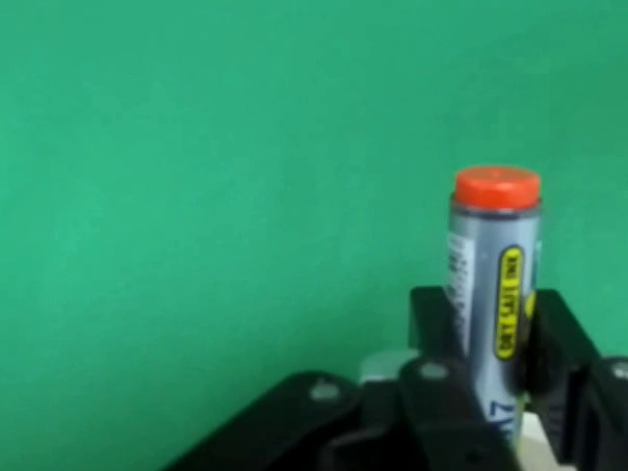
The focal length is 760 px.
**What's the camera depth reading for the grey marker @ (500,279)? No need to be exact.**
Approx. 151 millimetres

**is the camera less than 700 millimetres away from the spot at pixel (136,328)
Answer yes or no.**
Yes

**the depth at the spot at pixel (392,221)? No need to be exact.**
Approx. 314 millimetres

**Would you say the spot at pixel (76,70) lies more than 100 millimetres from where the camera is? Answer yes or no.**
Yes

**Distance of the spot at pixel (418,228) from the lens? No need to be exact.**
Approx. 312 millimetres

**i need the depth for the spot at pixel (604,243)
No need to be exact.**
Approx. 302 millimetres

**How long would a straight line from the grey marker @ (500,279) to the spot at pixel (136,328) be? No need to be exact.**
Approx. 199 millimetres

**What's the depth to the spot at pixel (3,303)? No need to be exact.**
Approx. 323 millimetres

